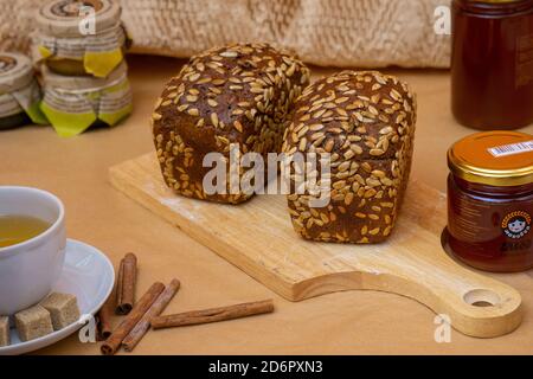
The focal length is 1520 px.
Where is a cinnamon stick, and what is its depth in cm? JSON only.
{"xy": [213, 314], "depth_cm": 92.9}
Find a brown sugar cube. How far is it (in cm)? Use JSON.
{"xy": [62, 309], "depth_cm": 89.1}
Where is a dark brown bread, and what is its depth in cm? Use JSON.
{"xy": [355, 153], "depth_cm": 94.8}
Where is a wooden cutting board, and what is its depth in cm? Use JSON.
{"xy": [334, 264], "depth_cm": 95.3}
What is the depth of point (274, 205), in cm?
102.6
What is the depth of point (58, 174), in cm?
112.0
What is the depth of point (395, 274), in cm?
94.0
